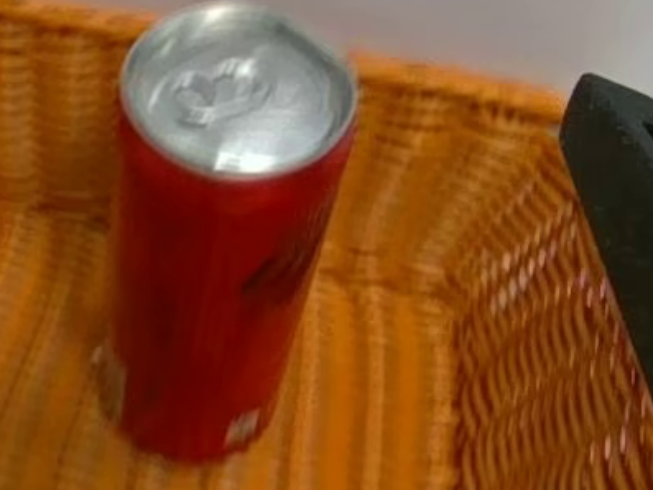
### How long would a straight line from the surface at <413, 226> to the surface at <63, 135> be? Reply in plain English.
Straight-line distance, the surface at <413, 226> to the surface at <63, 135>: 13.3 cm.

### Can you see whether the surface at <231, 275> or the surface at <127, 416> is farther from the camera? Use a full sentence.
Given the surface at <231, 275> and the surface at <127, 416>, the farther one from the lens is the surface at <127, 416>.

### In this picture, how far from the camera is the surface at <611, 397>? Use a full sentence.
The surface at <611, 397> has a depth from the camera of 32.9 cm.

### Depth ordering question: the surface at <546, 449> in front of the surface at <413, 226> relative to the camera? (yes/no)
Yes.

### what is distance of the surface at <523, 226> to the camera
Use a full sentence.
From the lens, the surface at <523, 226> is about 38.9 cm away.

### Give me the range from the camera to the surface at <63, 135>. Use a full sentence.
The surface at <63, 135> lies at roughly 38.7 cm from the camera.

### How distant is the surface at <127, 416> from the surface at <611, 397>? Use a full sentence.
From the surface at <611, 397> to the surface at <127, 416> it is 14.5 cm.

